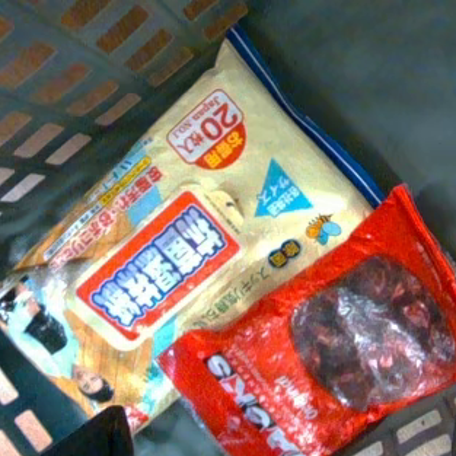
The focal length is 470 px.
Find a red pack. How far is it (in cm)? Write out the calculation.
Pixel: (370, 332)
Edge pixels: (217, 439), (455, 274)
Size in the image = √((455 − 217)² + (439 − 274)²) = 290 px
True size ≈ 15.5 cm
Distance from the camera = focal length × true size ÷ size in the image = 470 × 15.5 ÷ 290 = 25.1 cm
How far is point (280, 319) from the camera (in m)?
0.250
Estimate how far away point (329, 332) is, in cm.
24.9
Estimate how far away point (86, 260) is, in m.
0.250
